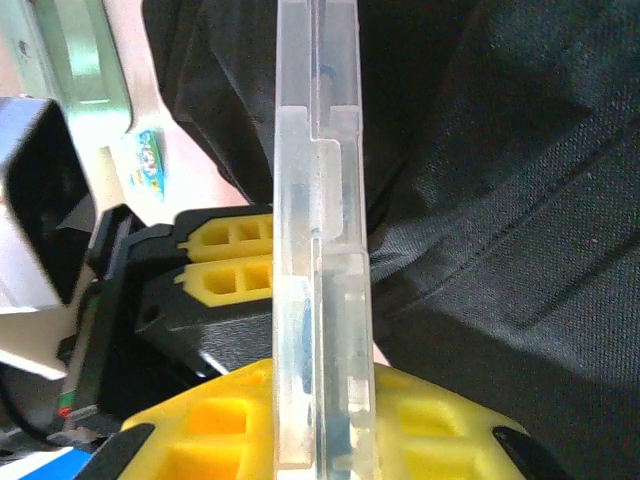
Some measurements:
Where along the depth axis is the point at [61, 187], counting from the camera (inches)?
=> 4.5 inches
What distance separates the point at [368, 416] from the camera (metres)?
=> 0.061 metres
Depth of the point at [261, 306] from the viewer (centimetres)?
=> 11.9 centimetres
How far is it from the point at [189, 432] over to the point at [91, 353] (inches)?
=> 3.0 inches
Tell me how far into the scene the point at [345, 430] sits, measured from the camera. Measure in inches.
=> 2.4 inches
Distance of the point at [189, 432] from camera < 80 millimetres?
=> Yes
